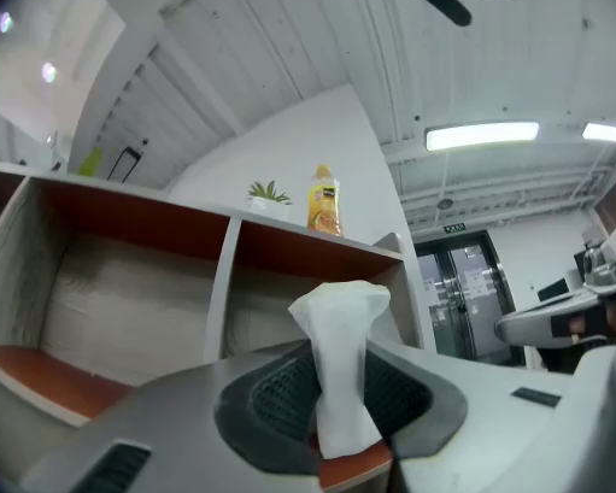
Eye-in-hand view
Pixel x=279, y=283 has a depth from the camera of 0.307 m.
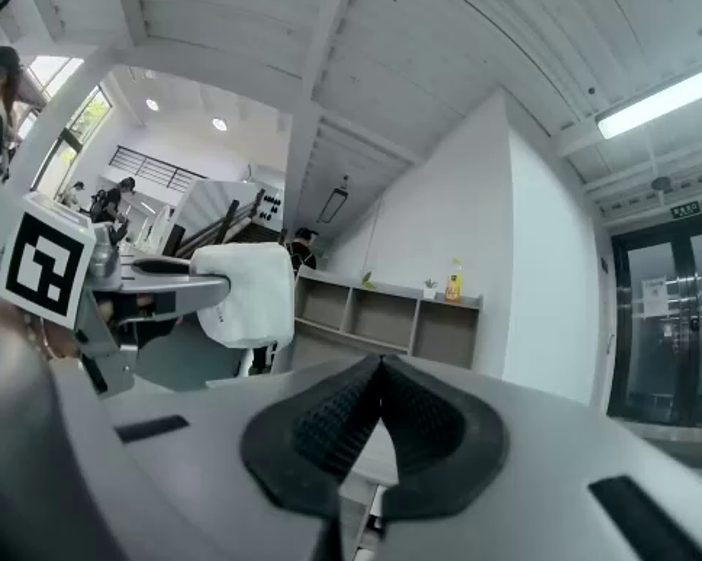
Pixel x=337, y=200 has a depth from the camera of 2.848 m.
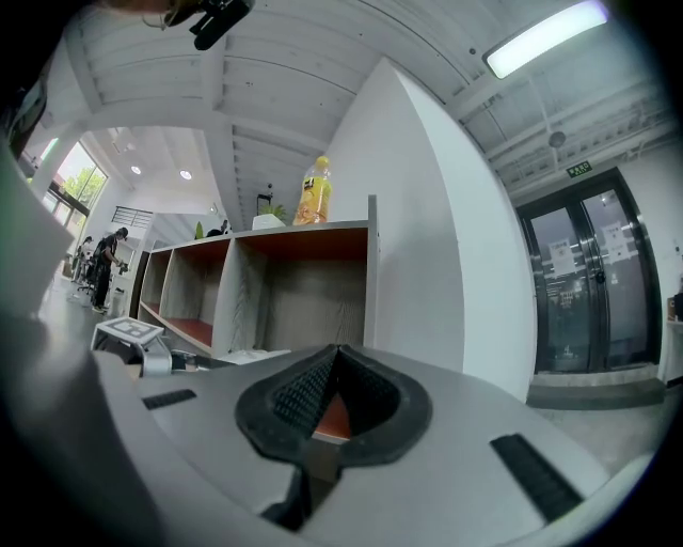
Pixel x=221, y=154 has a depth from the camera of 1.441 m.
